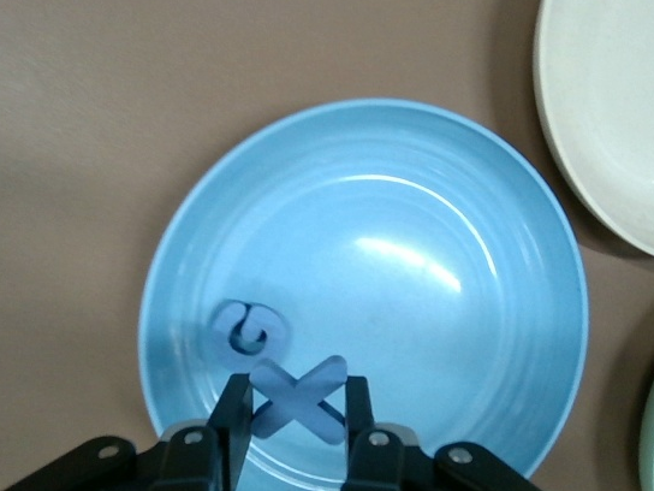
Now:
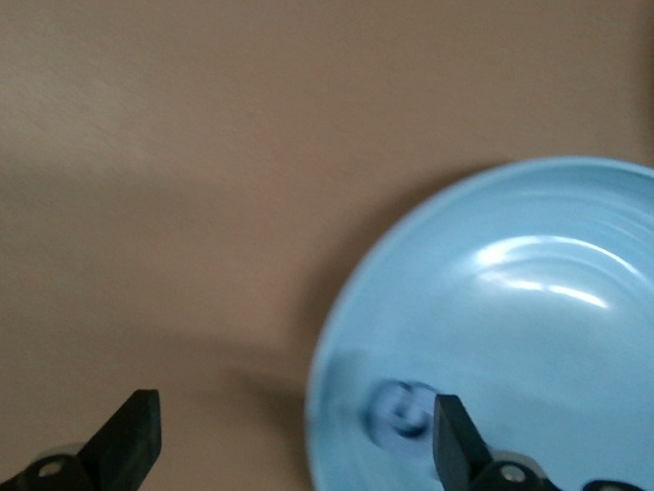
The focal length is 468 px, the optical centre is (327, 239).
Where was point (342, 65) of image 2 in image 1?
[243, 14]
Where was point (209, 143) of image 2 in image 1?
[104, 73]
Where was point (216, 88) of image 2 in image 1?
[116, 19]
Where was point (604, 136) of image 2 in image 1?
[478, 112]
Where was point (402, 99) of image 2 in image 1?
[298, 54]
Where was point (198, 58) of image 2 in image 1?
out of view
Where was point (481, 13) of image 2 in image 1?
out of view
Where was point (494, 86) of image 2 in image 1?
[385, 53]
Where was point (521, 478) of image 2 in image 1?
on the gripper
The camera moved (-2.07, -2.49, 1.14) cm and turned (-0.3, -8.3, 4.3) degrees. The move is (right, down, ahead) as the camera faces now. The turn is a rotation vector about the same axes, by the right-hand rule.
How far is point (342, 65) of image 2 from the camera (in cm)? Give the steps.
Same point in image 1: (243, 14)
Lens distortion: small
With the camera's turn undone = (243, 14) rotated by (0.3, 8.3, -4.3) degrees = (295, 19)
Shift in x = 295 - 342 = -47 px
Pixels from centre = 295 - 327 = -32 px
Depth = (focal length * move right - pixels from centre * move ahead) / shift = (468 * (-2.07) - (-32) * 1.14) / (-47) = (-968.76 - (-36.48)) / (-47) = -932.28 / (-47) = 19.8 cm
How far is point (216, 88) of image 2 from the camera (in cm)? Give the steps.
Same point in image 1: (116, 19)
Lens distortion: small
With the camera's turn undone = (116, 19) rotated by (0.3, 8.3, -4.3) degrees = (178, 41)
Shift in y = 41 - 88 = -47 px
Pixels from centre = 41 - 239 = -198 px
Depth = (focal length * move down - pixels from centre * move ahead) / shift = (468 * (-2.49) - (-198) * 1.14) / (-47) = (-1165.32 - (-225.72)) / (-47) = -939.6 / (-47) = 20.0 cm
